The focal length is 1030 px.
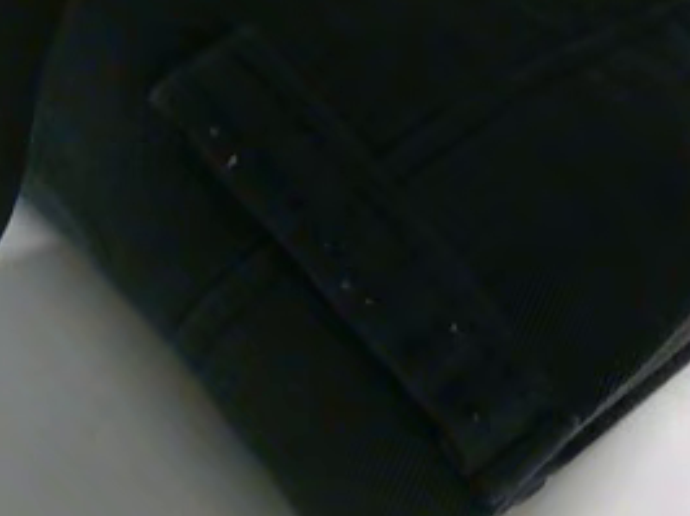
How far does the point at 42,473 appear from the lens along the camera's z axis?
4.99 inches

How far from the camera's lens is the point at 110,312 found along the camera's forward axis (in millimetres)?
145

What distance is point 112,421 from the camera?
0.135m

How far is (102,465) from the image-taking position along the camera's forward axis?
130 mm
